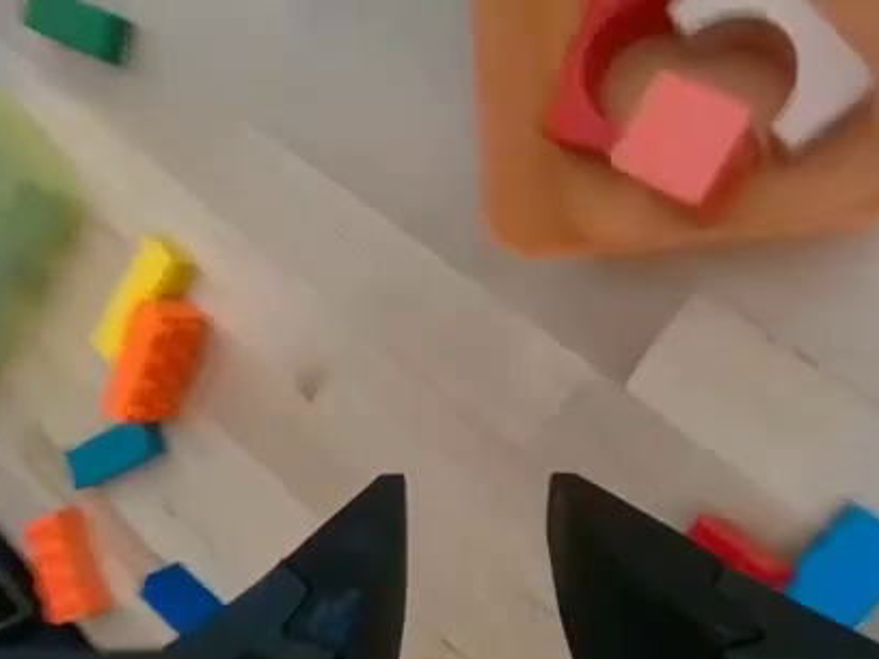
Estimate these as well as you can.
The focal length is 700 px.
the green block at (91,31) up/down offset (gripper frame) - 10.4 cm up
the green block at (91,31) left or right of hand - left
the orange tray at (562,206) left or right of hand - right
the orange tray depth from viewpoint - 26.9 cm
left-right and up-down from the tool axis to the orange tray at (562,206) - 4.3 cm to the right, then 2.7 cm up
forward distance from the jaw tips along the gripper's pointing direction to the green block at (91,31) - 32.0 cm
